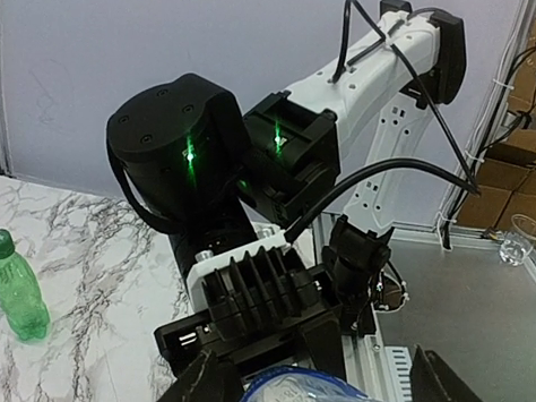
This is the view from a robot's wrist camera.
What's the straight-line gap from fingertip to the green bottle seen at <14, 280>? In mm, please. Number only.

424

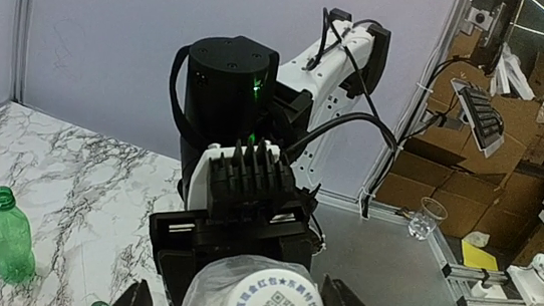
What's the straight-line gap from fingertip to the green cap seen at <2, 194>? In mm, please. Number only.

376

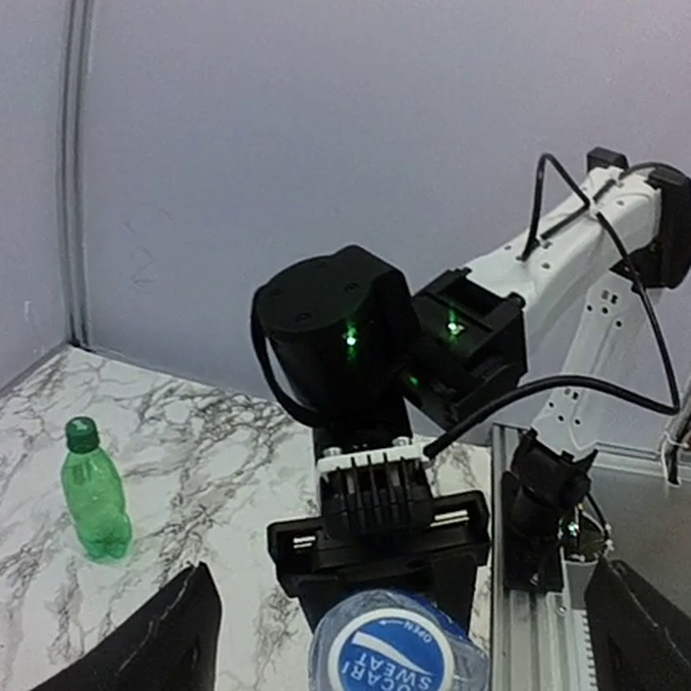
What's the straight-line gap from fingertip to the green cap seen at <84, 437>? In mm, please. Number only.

422

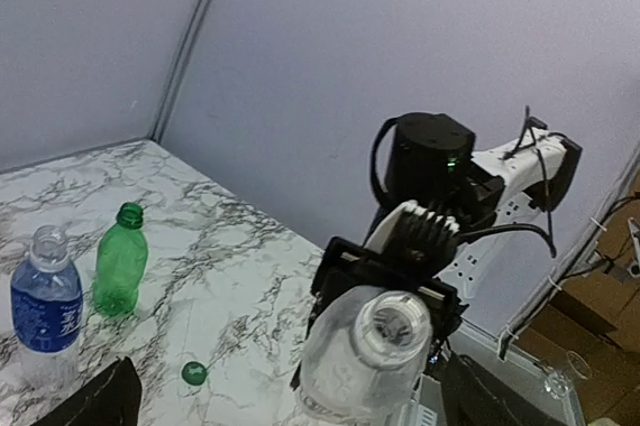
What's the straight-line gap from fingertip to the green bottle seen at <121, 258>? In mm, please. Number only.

357

